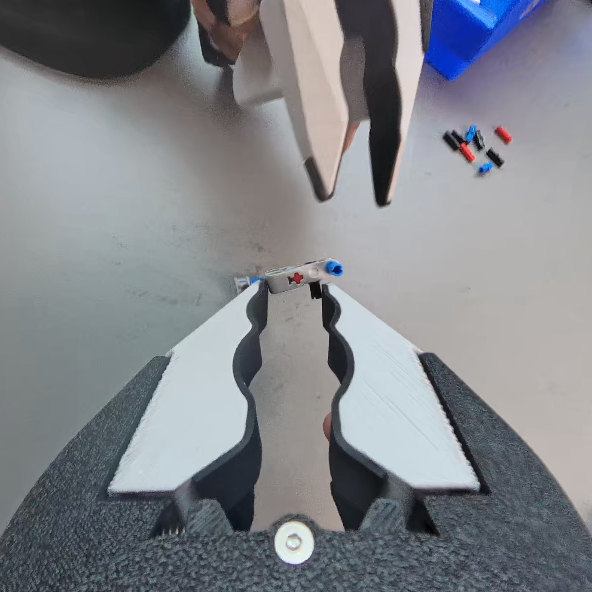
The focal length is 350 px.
Looking from the camera, how much further away is the point at [343, 209] than the point at [210, 268]? 4 cm
What distance is the point at [431, 183] from the camera at? 26 cm
what's the real distance the point at [541, 299] to the point at [316, 544] 26 cm
Depth reading at the point at [150, 240]? 19 cm
What distance is the point at [541, 299] from the camera at? 24 cm
depth from camera for the point at [298, 362] 19 cm
Quick one: depth of the point at [316, 544]? 5 cm
